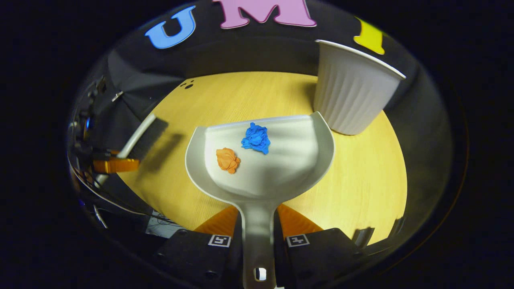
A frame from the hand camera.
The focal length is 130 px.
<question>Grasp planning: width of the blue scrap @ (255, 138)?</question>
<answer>approximately 3.7cm</answer>
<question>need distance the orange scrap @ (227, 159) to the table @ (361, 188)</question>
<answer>approximately 23.7cm</answer>
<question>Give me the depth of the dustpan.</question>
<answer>approximately 16.8cm</answer>
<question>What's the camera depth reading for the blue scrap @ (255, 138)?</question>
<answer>approximately 17.7cm</answer>
